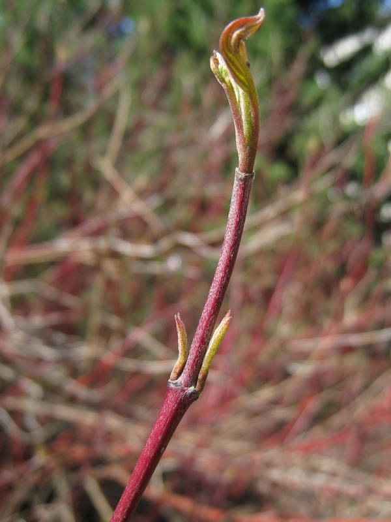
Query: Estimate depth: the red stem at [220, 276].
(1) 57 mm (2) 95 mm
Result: 2
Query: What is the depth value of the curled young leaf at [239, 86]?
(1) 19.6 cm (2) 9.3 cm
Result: 2
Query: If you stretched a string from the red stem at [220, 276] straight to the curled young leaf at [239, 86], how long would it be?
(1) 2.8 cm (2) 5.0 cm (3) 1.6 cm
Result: 1
